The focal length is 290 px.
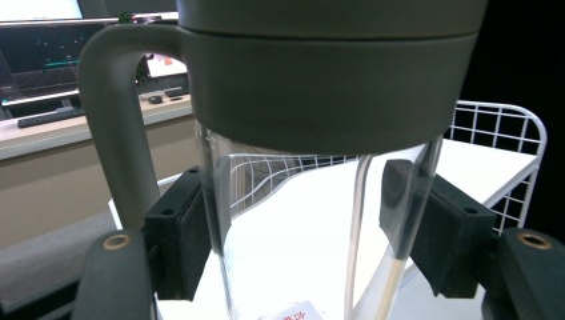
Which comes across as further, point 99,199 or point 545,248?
point 99,199

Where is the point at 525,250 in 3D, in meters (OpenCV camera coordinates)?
(0.051, 0.019, 0.060)

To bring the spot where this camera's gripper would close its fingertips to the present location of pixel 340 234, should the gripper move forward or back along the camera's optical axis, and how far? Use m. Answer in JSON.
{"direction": "back", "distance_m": 0.055}

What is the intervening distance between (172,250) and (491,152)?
39.2 cm

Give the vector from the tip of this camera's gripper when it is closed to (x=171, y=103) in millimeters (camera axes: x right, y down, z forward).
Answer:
(-561, -289, 1315)

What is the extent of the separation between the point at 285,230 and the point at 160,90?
74.32 inches

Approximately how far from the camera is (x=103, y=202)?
1.317 metres

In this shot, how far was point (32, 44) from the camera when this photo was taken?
1.306 m

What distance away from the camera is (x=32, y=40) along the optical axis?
4.269 ft

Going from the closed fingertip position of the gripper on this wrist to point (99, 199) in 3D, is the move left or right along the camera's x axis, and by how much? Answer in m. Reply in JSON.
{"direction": "left", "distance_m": 0.841}

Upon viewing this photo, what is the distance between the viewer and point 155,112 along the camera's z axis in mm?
1354

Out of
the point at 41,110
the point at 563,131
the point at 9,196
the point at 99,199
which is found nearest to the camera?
the point at 563,131

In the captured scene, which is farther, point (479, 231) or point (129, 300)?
point (479, 231)

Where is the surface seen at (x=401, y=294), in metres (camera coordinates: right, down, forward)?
(0.163, 0.183, 0.393)

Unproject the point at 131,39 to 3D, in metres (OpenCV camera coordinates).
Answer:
(-0.030, -0.024, 0.057)

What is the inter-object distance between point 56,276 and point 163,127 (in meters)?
0.936

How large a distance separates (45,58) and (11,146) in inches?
20.80

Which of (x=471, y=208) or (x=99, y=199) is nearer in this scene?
(x=471, y=208)

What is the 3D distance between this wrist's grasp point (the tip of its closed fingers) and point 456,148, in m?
0.331

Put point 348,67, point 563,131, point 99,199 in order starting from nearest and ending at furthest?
1. point 348,67
2. point 563,131
3. point 99,199

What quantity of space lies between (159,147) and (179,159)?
4.73 inches

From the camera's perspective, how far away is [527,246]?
0.062 meters

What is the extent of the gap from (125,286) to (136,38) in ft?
0.153

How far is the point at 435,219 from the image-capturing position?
0.256 ft

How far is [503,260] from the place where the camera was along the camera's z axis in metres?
0.062

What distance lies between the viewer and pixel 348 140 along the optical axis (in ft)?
0.154

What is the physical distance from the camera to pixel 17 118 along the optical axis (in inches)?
56.33
